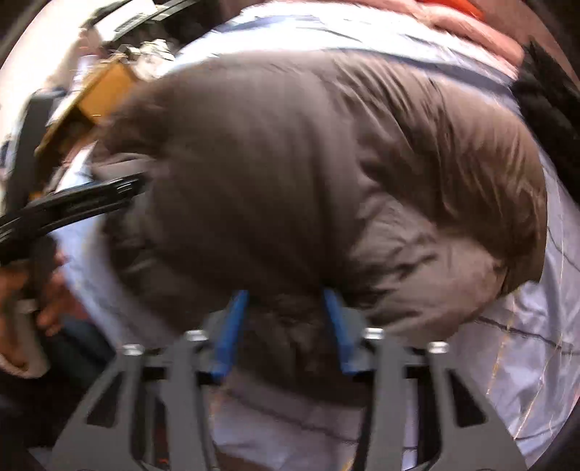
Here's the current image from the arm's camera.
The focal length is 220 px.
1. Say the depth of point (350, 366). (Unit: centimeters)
I'd say 5.9 centimeters.
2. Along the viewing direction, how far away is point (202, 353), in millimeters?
Its depth is about 64 millimeters.
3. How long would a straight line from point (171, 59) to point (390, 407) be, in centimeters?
Around 93.2 centimeters, point to point.
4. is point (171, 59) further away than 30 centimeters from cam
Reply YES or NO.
YES
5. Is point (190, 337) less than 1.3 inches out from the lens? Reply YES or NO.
NO
